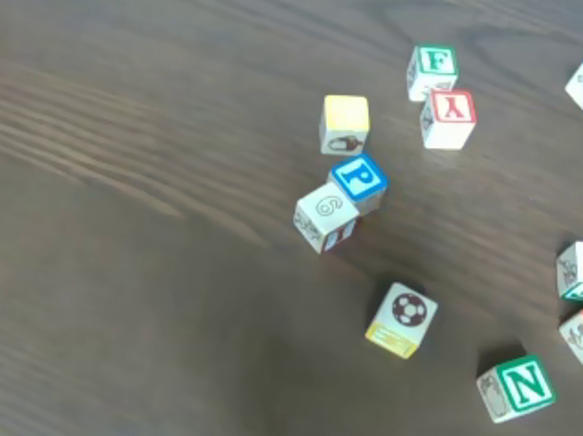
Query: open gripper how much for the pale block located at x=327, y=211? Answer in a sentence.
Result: That'd be about 3.9 cm.
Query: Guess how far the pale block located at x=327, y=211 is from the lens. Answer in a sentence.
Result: Its depth is about 38.1 cm.
